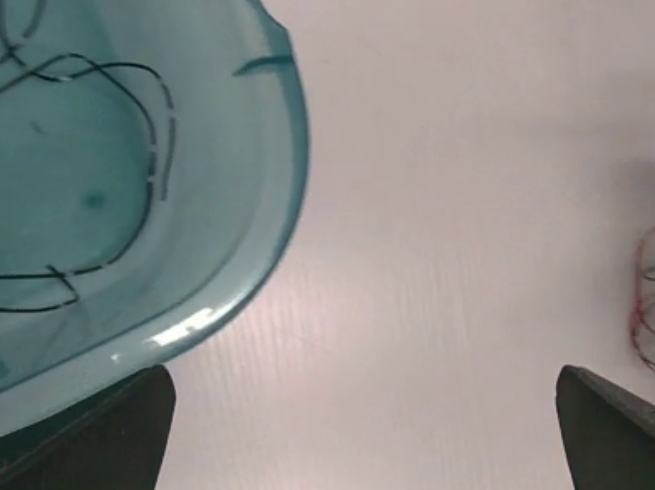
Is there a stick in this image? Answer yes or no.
no
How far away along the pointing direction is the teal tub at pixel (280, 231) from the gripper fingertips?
79 millimeters
